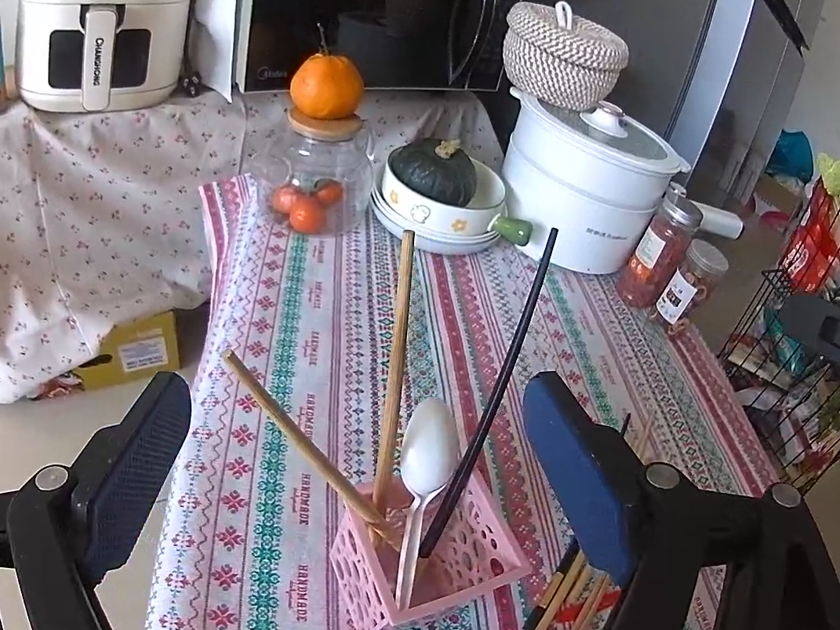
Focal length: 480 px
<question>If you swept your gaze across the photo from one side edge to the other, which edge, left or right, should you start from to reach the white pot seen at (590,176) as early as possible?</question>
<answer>Right.</answer>
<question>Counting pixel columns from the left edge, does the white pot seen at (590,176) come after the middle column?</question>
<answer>Yes.</answer>
